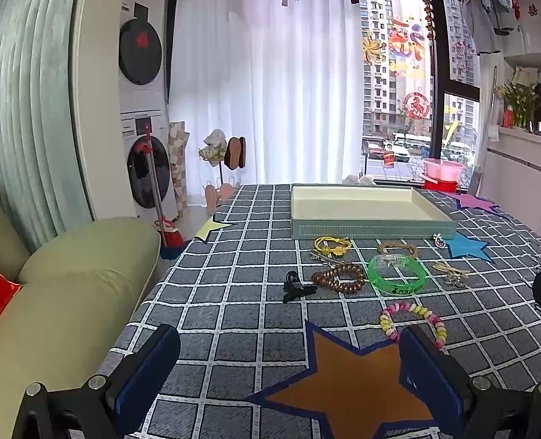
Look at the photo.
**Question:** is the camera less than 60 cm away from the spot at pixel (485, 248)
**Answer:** yes

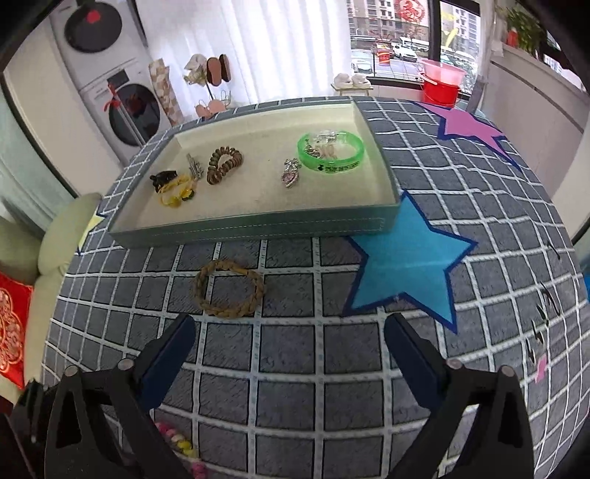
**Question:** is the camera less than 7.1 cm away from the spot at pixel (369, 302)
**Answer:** no

